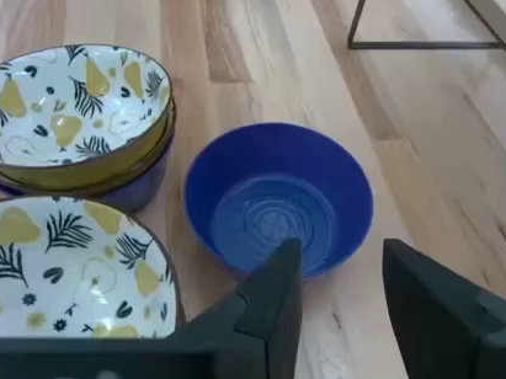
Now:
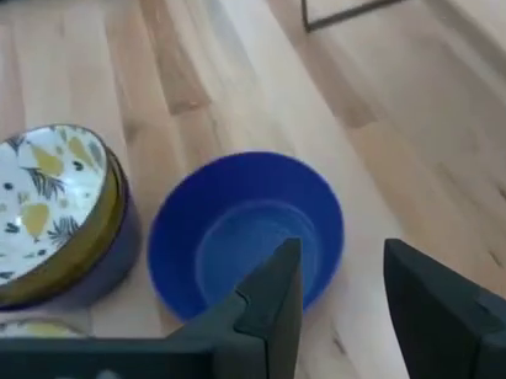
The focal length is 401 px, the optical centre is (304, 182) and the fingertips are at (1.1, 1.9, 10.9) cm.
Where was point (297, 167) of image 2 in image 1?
[334, 148]
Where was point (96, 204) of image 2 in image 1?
[142, 133]
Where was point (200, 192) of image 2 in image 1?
[236, 150]
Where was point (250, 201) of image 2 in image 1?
[280, 172]
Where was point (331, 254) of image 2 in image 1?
[348, 237]
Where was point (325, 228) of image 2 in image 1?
[345, 213]
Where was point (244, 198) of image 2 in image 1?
[275, 168]
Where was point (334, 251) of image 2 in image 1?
[352, 235]
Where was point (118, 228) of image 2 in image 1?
[153, 162]
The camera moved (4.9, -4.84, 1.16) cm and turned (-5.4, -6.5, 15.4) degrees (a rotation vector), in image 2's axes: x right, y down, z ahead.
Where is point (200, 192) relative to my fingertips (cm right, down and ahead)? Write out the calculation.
Match in image 1: (236, 150)
Lens distortion: small
Without the rotation = (236, 150) rotated by (5.4, 6.5, -15.4) degrees = (270, 126)
Parallax in x = 270 - 200 = 70 px
Pixels from centre = 270 - 304 = -34 px
Depth = (focal length * move right - pixels from centre * move ahead) / parallax = (401 * 4.9 - (-34) * 1.16) / 70 = (1964.9 - (-39.44)) / 70 = 2004.34 / 70 = 28.6 cm
Right of the camera = (x - centre x) * depth / focal length = (200 - 304) * 28.6 / 401 = -7.4 cm
Down from the camera = (y - centre y) * depth / focal length = (192 - 182) * 28.6 / 401 = 0.7 cm
Offset = (right, down, depth) - fingertips = (-7.4, 0.7, 28.6) - (1.1, 1.9, 10.9) = (-8.5, -1.2, 17.7) cm
If I closed now, would that point be between the fingertips? no
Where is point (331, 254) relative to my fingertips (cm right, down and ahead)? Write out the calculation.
Match in image 1: (348, 237)
Lens distortion: small
Without the rotation = (348, 237) rotated by (5.4, 6.5, -15.4) degrees = (402, 180)
Parallax in y = 180 - 254 = -74 px
Pixels from centre = 180 - 182 = -2 px
Depth = (focal length * move down - pixels from centre * move ahead) / parallax = (401 * (-4.84) - (-2) * 1.16) / (-74) = (-1940.84 - (-2.32)) / (-74) = -1938.52 / (-74) = 26.2 cm
Right of the camera = (x - centre x) * depth / focal length = (331 - 304) * 26.2 / 401 = 1.8 cm
Down from the camera = (y - centre y) * depth / focal length = (254 - 182) * 26.2 / 401 = 4.7 cm
Offset = (right, down, depth) - fingertips = (1.8, 4.7, 26.2) - (1.1, 1.9, 10.9) = (0.7, 2.8, 15.3) cm
If I closed now, would that point be between the fingertips? no
